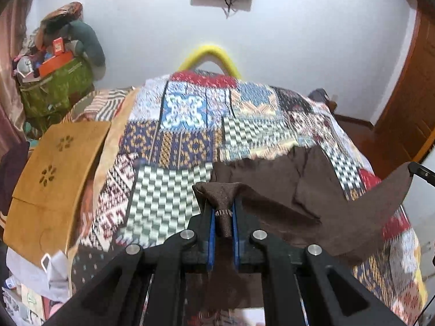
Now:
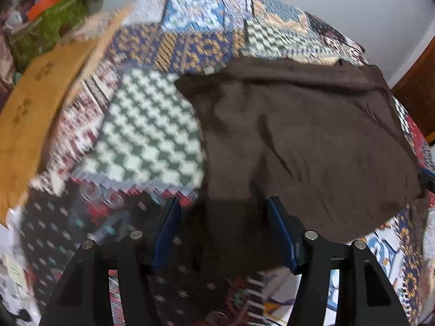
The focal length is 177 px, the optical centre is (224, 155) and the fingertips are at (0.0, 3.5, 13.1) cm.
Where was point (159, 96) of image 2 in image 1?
[164, 188]
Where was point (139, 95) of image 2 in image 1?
[150, 187]
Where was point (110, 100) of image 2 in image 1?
[131, 189]
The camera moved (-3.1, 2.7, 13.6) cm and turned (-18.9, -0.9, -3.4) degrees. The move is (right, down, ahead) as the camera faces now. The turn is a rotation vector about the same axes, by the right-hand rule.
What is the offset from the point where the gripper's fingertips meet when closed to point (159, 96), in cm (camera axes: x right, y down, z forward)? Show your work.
Same point in image 1: (164, 188)
Lens distortion: too large to triangulate
Depth by eye ≈ 23.2 cm
Right of the camera ≈ -9.4 cm
Down from the camera ≈ -8.4 cm
Offset = (right, down, depth) - fingertips = (-9.4, -8.4, 23.2) - (0.0, 3.5, 13.1) = (-9.4, -11.9, 10.1) cm
Is that point where the fingertips would close? no
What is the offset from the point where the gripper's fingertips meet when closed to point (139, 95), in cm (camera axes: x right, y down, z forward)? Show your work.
Same point in image 1: (150, 187)
Lens distortion: too large to triangulate
Depth by eye ≈ 22.5 cm
Right of the camera ≈ -12.3 cm
Down from the camera ≈ -8.7 cm
Offset = (right, down, depth) - fingertips = (-12.3, -8.7, 22.5) - (0.0, 3.5, 13.1) = (-12.3, -12.2, 9.4) cm
Is that point where the fingertips would close? no
